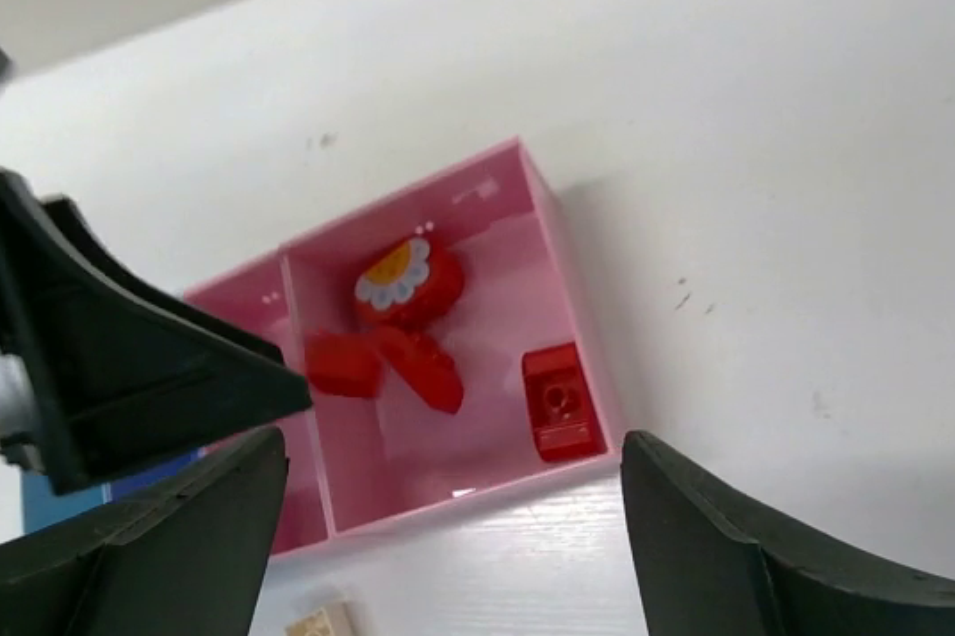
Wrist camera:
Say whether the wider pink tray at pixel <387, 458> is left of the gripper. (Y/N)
Y
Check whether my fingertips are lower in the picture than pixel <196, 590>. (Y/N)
N
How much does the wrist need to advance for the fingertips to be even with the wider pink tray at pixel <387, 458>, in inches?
5.6 inches
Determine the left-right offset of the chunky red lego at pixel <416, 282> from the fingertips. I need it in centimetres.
Left: 3.1 centimetres
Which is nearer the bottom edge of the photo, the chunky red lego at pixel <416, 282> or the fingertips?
The fingertips
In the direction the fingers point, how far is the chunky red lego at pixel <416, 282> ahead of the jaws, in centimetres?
20.9 centimetres
